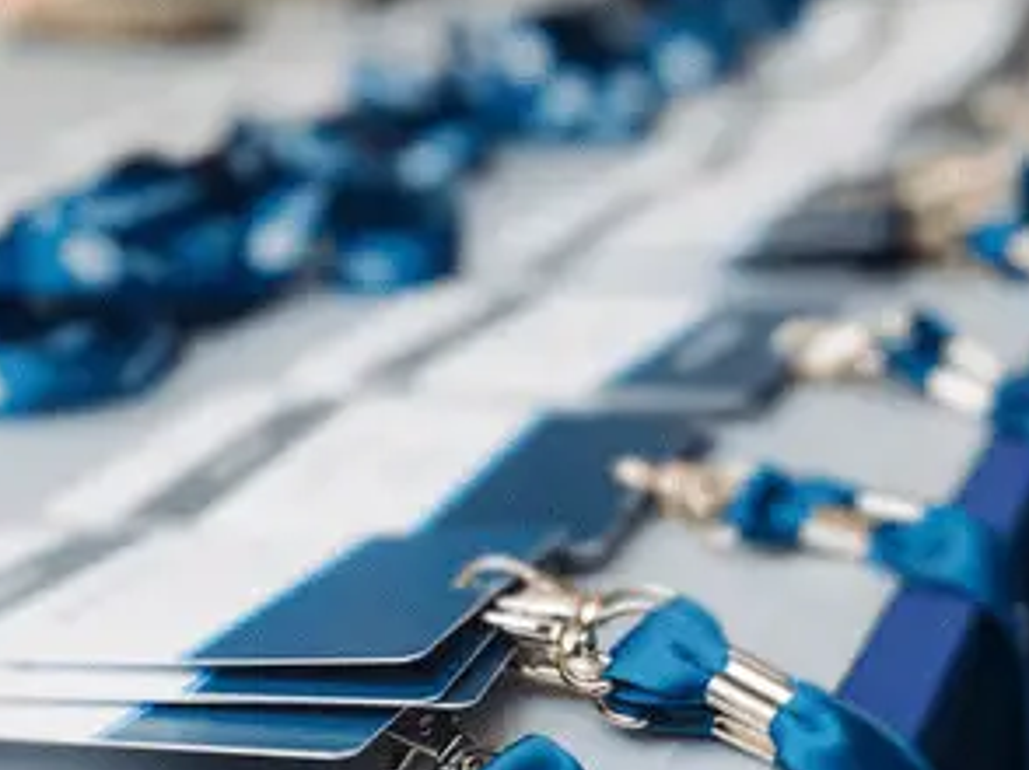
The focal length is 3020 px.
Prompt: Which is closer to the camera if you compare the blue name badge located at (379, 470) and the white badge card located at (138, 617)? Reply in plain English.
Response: Of the blue name badge located at (379, 470) and the white badge card located at (138, 617), nearest the camera position is the white badge card.

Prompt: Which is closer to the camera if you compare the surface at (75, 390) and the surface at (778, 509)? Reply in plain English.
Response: Of the surface at (75, 390) and the surface at (778, 509), nearest the camera position is the surface at (778, 509).

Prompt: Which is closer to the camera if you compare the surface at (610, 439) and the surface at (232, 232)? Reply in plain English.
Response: Of the surface at (610, 439) and the surface at (232, 232), nearest the camera position is the surface at (610, 439).

